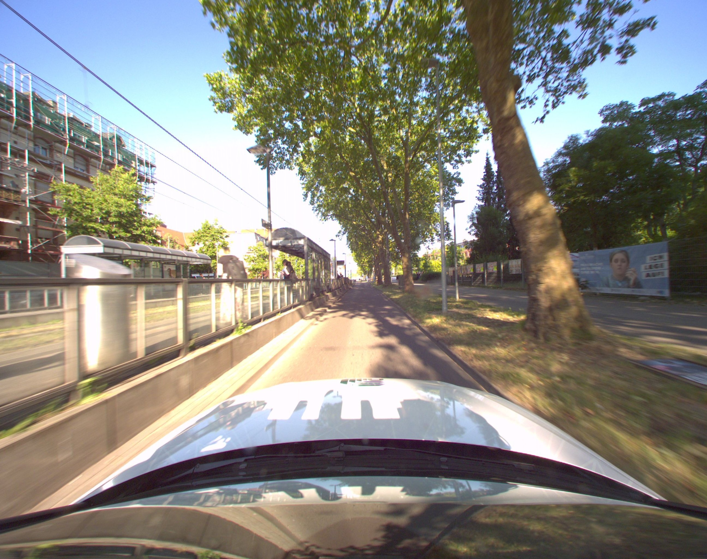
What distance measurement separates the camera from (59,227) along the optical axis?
24.2 m

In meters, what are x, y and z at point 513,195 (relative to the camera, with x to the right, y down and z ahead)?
(2.84, -1.49, 4.84)

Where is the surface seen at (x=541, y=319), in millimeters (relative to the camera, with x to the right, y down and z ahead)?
(3106, 698, 4490)

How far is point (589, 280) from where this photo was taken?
11341mm

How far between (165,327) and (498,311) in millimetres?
7960

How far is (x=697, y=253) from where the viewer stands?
8.67 m

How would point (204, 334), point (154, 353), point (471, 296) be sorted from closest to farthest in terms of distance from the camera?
point (154, 353)
point (204, 334)
point (471, 296)

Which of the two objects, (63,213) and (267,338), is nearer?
(267,338)

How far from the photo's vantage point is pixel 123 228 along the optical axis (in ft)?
78.4

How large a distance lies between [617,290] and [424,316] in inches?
313

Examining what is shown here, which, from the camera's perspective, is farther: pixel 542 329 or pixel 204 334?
pixel 542 329

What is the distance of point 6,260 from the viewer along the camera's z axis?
20557 mm

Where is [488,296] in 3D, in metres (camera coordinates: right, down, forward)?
(6.38, 0.90, 12.95)

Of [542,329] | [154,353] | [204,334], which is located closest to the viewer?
[154,353]

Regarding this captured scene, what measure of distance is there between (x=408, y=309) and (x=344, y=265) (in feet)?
83.9

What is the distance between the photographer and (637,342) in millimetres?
3871

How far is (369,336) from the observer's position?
6.72 metres

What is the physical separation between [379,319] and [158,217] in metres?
28.2

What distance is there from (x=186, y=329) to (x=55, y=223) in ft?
108

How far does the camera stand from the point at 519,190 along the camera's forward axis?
477 cm

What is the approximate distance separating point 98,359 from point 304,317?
6564mm

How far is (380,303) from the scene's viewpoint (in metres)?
14.9

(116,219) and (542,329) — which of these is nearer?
(542,329)
